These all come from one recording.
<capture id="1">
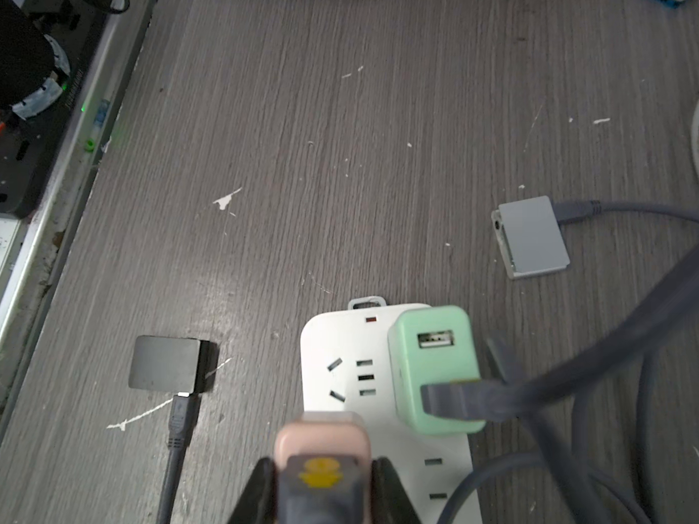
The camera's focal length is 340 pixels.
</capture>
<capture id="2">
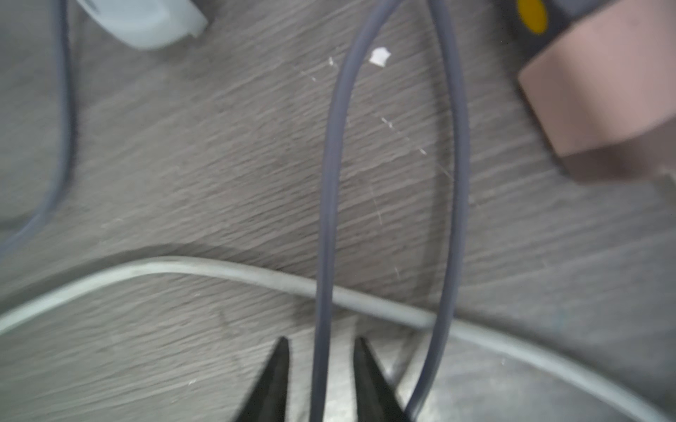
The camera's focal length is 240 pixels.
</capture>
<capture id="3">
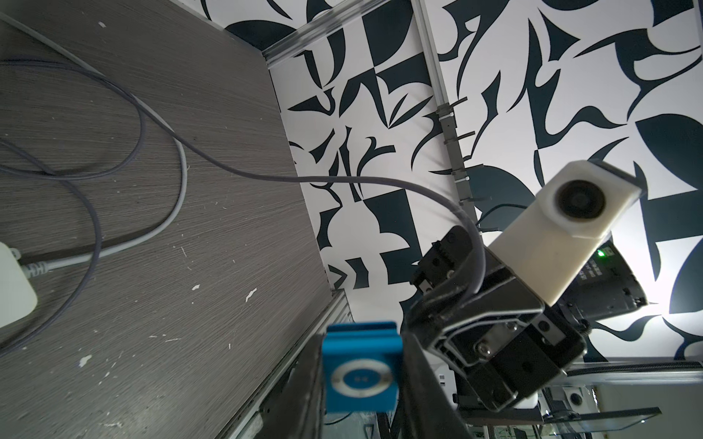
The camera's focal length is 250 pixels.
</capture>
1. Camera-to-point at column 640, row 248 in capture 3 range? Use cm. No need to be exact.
approximately 56 centimeters
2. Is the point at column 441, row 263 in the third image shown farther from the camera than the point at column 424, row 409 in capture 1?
yep
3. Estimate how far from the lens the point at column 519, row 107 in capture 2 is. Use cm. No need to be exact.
approximately 9 centimeters
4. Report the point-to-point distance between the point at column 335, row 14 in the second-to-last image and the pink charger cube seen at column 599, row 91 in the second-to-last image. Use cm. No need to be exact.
approximately 9 centimeters
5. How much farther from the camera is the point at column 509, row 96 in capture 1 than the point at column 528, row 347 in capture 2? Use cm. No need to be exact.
15 centimeters
